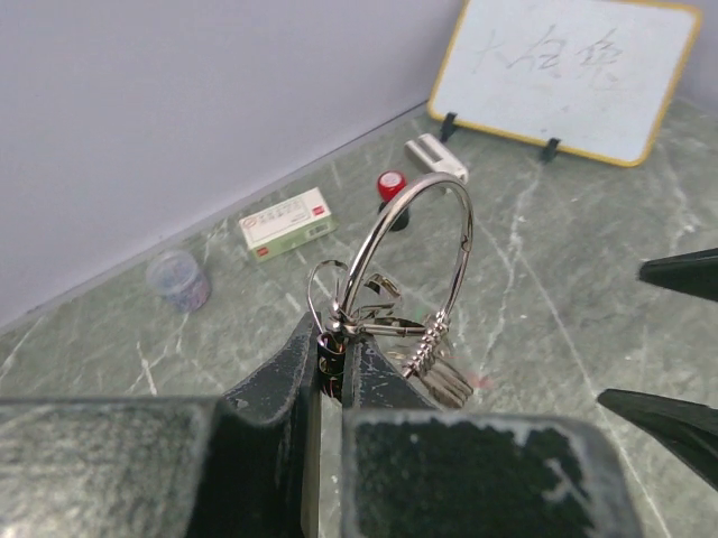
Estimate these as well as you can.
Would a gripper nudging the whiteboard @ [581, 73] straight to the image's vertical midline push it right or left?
Left.

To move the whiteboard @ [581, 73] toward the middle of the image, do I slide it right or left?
Left.

